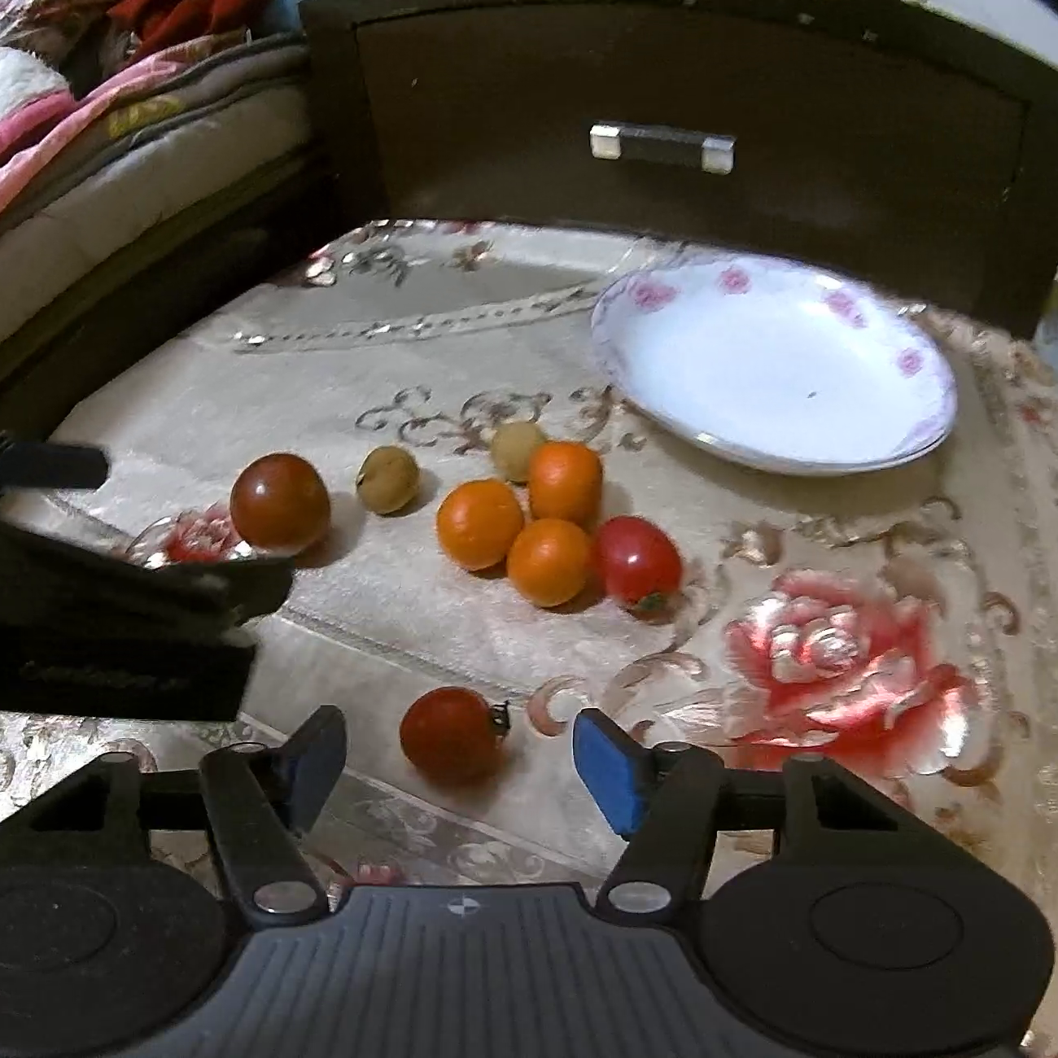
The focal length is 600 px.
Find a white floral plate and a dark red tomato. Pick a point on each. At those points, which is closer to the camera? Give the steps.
White floral plate: at (778, 365), depth ≈ 26.0 cm
Dark red tomato: at (637, 563), depth ≈ 18.8 cm
Depths: 18.8 < 26.0
Answer: dark red tomato
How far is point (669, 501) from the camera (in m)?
0.230
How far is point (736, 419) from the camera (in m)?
0.243
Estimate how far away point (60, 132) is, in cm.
23.0
